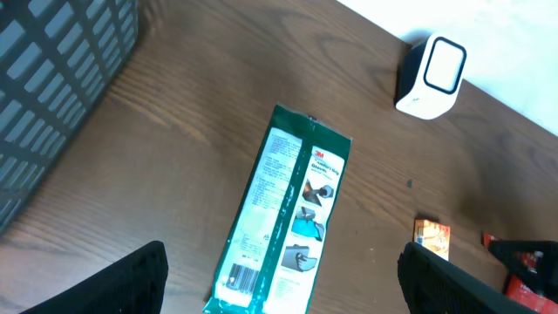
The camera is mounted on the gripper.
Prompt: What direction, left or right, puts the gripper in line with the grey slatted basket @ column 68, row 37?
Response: The answer is left.

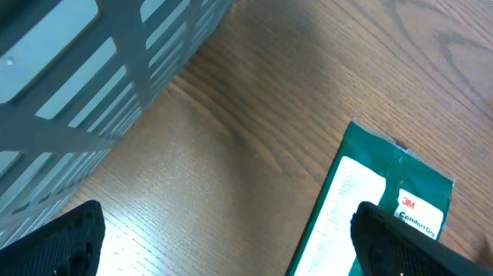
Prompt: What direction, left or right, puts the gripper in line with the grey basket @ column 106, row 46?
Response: The answer is left.

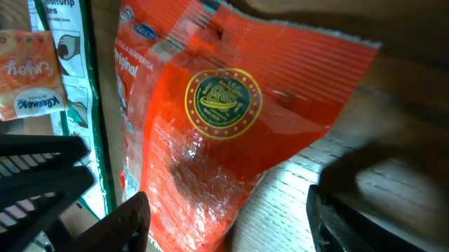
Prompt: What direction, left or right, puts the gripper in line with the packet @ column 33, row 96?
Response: The answer is left.

